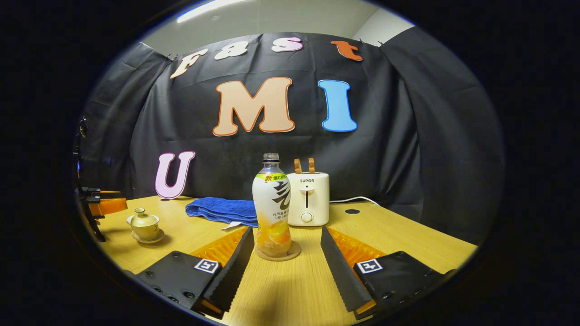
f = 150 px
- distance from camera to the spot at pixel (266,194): 0.216 metres.
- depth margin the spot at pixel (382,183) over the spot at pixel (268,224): 0.442 metres.
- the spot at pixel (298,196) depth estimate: 0.388 metres.
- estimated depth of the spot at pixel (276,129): 0.661 metres.
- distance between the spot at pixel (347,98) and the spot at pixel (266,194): 0.780 metres.
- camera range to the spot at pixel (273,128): 0.658 metres.
